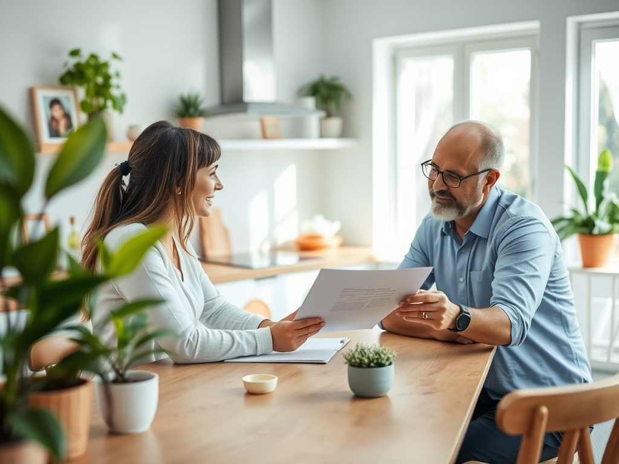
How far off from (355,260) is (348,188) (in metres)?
0.75

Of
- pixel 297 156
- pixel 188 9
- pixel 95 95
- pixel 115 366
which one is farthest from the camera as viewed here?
pixel 297 156

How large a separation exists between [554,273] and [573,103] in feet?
7.33

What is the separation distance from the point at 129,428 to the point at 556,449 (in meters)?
1.20

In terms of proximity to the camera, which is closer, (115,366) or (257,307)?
(115,366)

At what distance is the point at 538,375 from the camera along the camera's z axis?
2.02 m

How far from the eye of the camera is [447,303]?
1807 millimetres

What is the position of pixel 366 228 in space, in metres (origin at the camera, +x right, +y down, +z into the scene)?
(0.39, -0.03, 4.78)

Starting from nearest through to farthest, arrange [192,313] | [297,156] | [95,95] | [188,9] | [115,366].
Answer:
[115,366]
[192,313]
[95,95]
[188,9]
[297,156]

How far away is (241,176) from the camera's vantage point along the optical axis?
14.4ft

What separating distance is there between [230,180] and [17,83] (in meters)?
1.43

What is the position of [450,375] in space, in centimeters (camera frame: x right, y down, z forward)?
(33, 34, 163)

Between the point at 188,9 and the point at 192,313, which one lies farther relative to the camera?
the point at 188,9

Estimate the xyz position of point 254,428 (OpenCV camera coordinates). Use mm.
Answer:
(-100, 361, 1270)

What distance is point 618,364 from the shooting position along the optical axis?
3865 mm

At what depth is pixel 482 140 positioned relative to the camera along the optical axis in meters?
2.22

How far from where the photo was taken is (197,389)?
1517 millimetres

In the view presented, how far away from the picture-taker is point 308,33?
4707 millimetres

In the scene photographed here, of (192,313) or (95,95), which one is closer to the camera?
(192,313)

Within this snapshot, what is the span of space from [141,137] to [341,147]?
2.96m

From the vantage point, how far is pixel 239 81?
407cm

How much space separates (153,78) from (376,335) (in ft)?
7.92

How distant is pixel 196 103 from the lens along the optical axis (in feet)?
13.1
